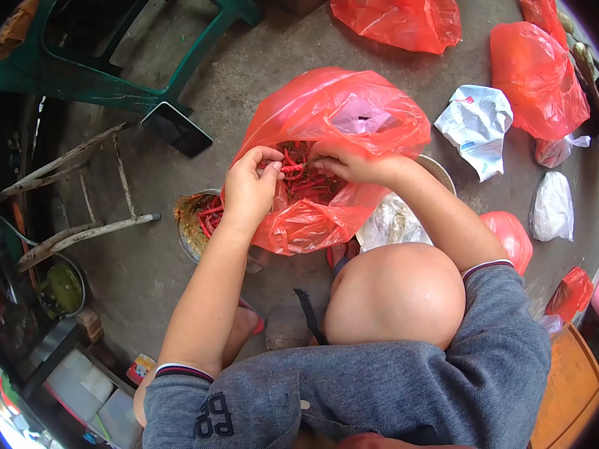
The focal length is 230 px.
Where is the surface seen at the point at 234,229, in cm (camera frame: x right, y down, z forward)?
(-7.3, 0.6, 25.3)

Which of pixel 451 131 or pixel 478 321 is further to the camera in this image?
pixel 451 131

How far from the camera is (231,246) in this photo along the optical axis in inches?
9.87

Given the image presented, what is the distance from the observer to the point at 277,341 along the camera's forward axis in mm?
506

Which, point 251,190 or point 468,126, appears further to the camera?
point 468,126

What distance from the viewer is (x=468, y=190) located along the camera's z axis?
0.455 meters

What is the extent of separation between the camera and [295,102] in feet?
0.936

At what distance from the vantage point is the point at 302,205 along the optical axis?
31.2cm

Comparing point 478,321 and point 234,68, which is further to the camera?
point 234,68

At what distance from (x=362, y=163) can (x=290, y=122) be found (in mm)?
108

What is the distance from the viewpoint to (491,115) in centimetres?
31.5

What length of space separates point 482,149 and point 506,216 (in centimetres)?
19.3

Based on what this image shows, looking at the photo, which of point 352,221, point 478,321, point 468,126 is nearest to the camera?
point 478,321

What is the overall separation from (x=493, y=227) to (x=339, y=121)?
435 mm

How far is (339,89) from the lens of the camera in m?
0.260

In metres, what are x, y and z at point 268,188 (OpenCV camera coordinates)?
(-0.037, -0.044, 0.276)

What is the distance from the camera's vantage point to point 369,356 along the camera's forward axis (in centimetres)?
16.6

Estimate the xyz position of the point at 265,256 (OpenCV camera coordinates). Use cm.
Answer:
(-5.9, 5.5, 39.1)

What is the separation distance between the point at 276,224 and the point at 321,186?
0.218 meters

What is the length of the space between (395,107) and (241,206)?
0.233 meters

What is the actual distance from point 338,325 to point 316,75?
14.39 inches

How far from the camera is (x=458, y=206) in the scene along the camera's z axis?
23.9cm

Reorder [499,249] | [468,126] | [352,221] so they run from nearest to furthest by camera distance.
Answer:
1. [499,249]
2. [352,221]
3. [468,126]
